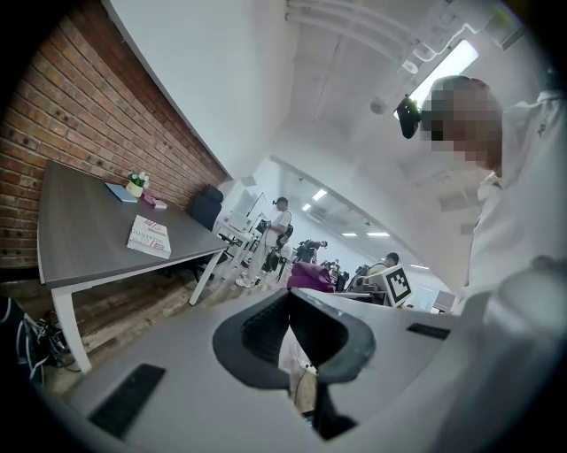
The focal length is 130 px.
Operator: Which is the closer of the two, pixel (x=241, y=187) or pixel (x=243, y=143)?
A: pixel (x=241, y=187)
B: pixel (x=243, y=143)
Robot: B: pixel (x=243, y=143)
Operator: Compute the depth of pixel (x=384, y=250) in camera coordinates.
A: 14.1 feet
B: 30.3 feet
Robot: A: 14.1 feet
Operator: Is pixel (x=355, y=142) at a shallower depth than pixel (x=176, y=181)?
A: No
B: Yes
Robot: A: No
Operator: How far away from the viewer does pixel (x=312, y=222) sit?
A: 8.4 feet
B: 4.4 feet
C: 15.9 feet
D: 2.3 feet
Robot: C: 15.9 feet
Operator: depth of pixel (x=338, y=175)
A: 3.2 feet
B: 6.8 feet
Robot: B: 6.8 feet
